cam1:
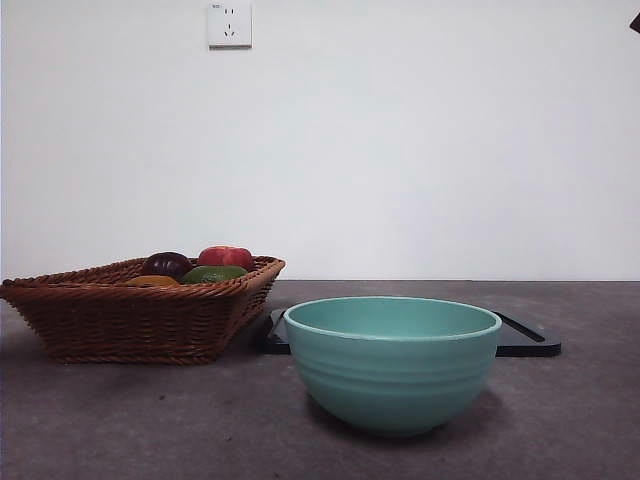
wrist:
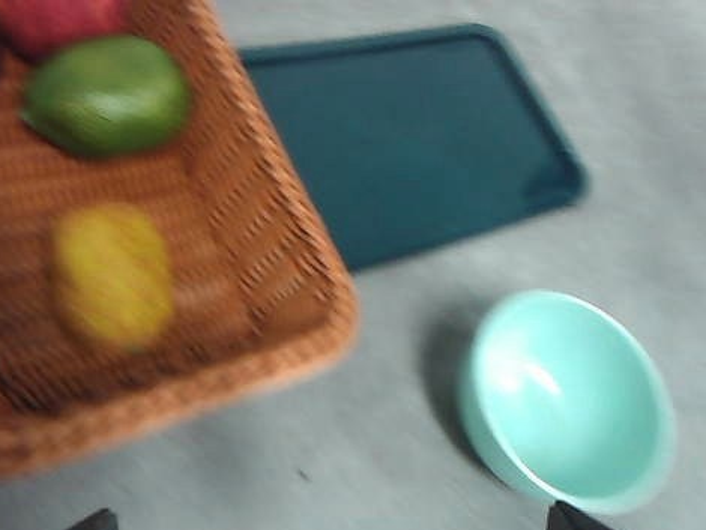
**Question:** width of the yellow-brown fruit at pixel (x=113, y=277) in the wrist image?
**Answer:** ~5.0 cm

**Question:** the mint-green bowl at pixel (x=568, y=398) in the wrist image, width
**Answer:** ~12.7 cm

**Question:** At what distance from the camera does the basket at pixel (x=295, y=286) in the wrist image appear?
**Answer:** ~34.7 cm

